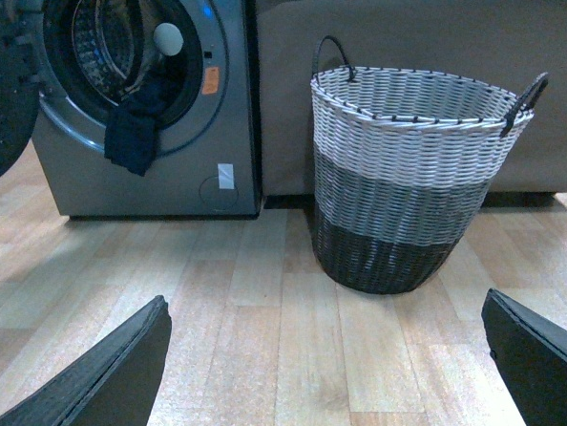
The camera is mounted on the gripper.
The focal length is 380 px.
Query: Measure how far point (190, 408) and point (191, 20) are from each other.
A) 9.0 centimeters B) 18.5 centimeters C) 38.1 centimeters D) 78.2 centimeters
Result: D
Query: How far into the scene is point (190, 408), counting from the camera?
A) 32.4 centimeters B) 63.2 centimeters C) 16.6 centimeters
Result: B
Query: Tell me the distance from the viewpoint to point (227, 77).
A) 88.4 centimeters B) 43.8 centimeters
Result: A
